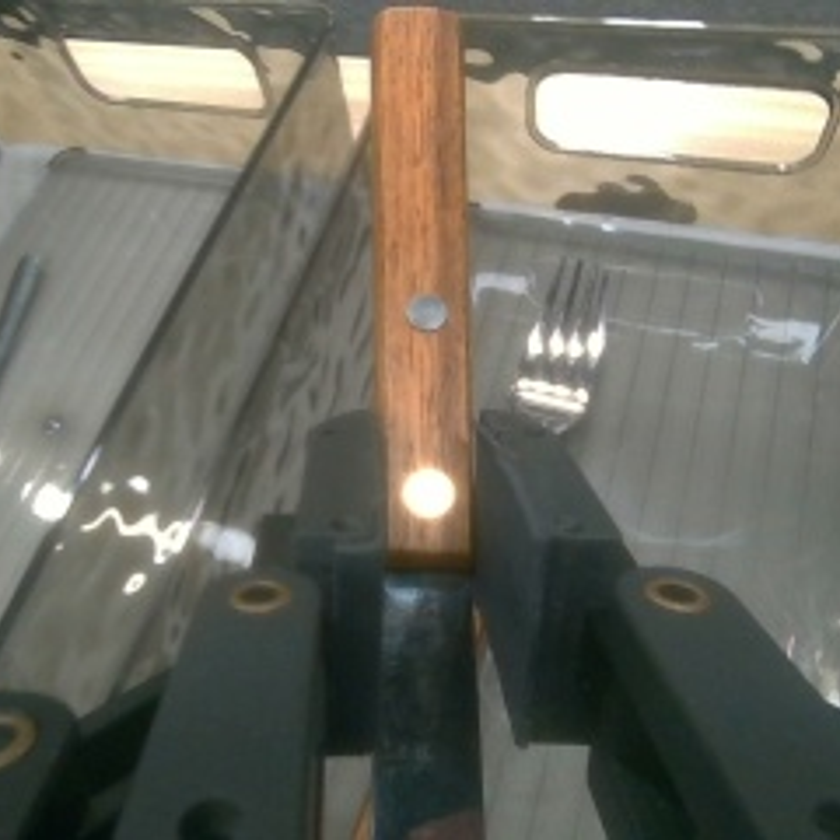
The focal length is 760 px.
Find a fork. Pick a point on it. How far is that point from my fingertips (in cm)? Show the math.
Where the fingertips would meet: pixel (419, 464), depth ≈ 11.2 cm
Fork: pixel (568, 334), depth ≈ 25.1 cm
Ahead = object depth − fingertip depth = 25.1 − 11.2 = 13.9 cm
Right of the fingertips ≈ 6.0 cm
Down from the fingertips ≈ -3.5 cm
Distance = √(ahead² + right² + down²) = √(13.9² + 6.0² + (-3.5)²) = 15.5 cm
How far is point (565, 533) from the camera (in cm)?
6.8
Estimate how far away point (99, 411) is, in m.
0.27
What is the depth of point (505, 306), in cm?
26.1
